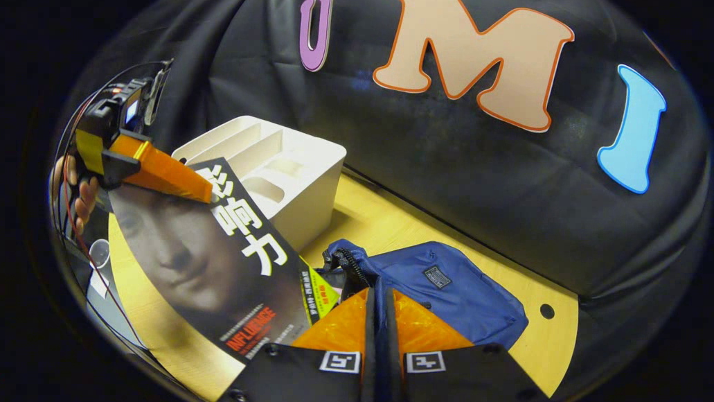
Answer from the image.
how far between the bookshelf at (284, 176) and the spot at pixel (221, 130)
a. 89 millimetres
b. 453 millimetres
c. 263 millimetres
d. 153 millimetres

c

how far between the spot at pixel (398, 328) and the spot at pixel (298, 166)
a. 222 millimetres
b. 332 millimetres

b

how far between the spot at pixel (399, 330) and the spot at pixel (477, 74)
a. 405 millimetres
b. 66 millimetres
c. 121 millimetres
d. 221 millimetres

a

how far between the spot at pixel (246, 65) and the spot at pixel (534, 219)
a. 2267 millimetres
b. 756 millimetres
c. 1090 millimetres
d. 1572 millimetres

c

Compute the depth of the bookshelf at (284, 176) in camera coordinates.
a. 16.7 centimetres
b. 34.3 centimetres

b

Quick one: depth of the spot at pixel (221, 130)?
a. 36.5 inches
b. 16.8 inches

b

